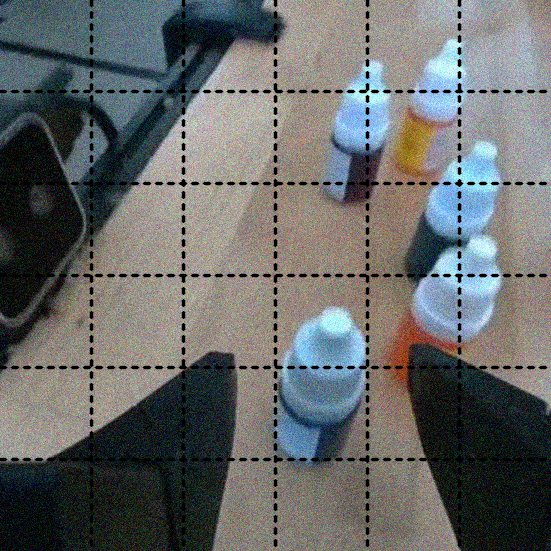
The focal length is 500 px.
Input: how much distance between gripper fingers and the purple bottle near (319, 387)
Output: 0.6 in
